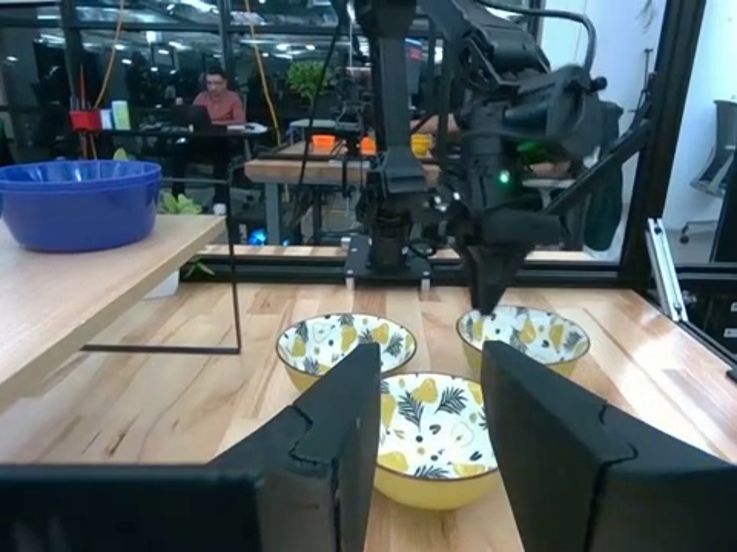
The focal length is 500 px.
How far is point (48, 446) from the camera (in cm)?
38.1
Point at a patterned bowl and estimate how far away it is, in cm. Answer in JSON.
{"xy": [436, 459], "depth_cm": 36.6}
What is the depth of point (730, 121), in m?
3.579
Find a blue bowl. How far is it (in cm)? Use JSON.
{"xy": [77, 221], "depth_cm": 34.5}
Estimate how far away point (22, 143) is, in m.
3.742
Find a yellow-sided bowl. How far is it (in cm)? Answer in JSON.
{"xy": [538, 331], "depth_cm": 51.1}
